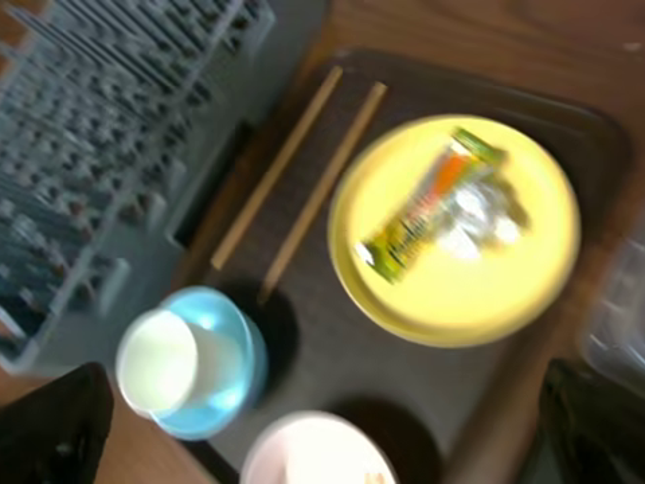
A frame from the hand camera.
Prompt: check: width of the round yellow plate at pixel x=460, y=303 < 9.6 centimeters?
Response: no

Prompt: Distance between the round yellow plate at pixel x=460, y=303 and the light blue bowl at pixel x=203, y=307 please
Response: approximately 22.1 centimeters

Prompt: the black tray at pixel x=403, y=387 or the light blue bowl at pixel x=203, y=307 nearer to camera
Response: the black tray

